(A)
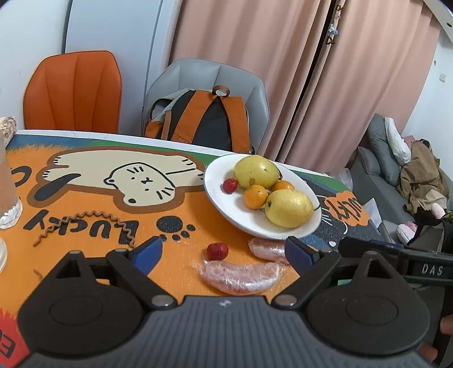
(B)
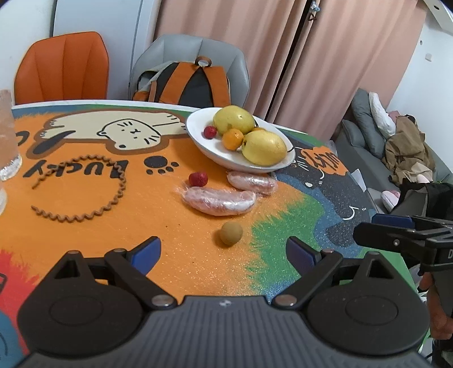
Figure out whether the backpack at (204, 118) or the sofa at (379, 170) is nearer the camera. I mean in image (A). The backpack.
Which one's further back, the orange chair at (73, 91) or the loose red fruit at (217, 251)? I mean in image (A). The orange chair.
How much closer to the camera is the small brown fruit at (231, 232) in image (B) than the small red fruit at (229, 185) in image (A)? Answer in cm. 11.8 centimeters.
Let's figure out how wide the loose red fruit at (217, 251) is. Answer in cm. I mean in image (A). Around 2.7 centimeters.
